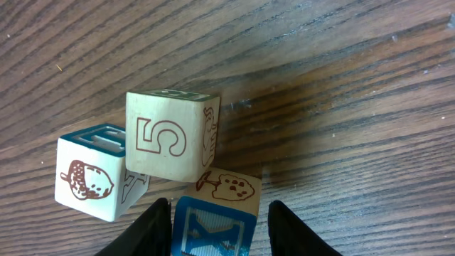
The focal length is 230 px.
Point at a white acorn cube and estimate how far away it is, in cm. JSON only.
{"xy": [100, 188], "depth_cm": 9.4}
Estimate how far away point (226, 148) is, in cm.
11.1
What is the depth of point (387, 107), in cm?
9.5
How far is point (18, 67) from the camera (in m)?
0.12
